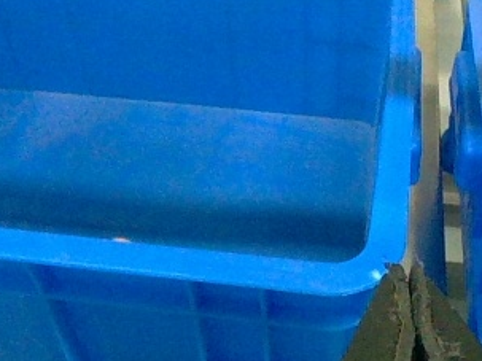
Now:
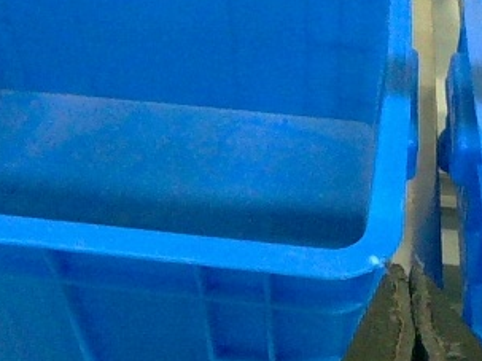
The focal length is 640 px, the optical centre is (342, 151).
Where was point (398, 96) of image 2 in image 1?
[401, 97]
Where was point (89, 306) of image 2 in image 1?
[77, 320]
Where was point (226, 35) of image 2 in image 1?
[223, 32]
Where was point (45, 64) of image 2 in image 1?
[37, 62]
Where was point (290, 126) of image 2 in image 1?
[289, 125]
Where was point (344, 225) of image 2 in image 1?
[344, 232]
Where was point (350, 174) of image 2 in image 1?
[351, 175]
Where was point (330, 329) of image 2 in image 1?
[329, 345]
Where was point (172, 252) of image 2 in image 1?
[162, 265]
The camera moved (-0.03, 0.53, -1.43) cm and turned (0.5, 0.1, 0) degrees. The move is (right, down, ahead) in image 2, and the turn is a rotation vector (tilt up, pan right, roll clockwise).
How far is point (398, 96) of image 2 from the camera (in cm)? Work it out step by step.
Match in image 1: (401, 97)
Lens distortion: small
Without the rotation = (401, 97) rotated by (-0.5, -0.1, 0) degrees = (400, 103)
Disparity in y = 103 - 96 = 7 px, too small to triangulate
Depth by eye ≈ 34.8 cm
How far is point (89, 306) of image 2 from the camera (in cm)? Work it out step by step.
Match in image 1: (77, 320)
Lens distortion: small
Without the rotation = (77, 320) rotated by (-0.5, -0.1, 0) degrees = (75, 326)
Disparity in y = 326 - 306 = 20 px
Pixels from centre = 326 - 151 = 175 px
Depth = (focal length · move down - pixels from centre · move ahead) / disparity = (640 · 0.53 - 175 · (-1.43)) / 20 = (339.2 - (-250.25)) / 20 = 589.45 / 20 = 29.5 cm
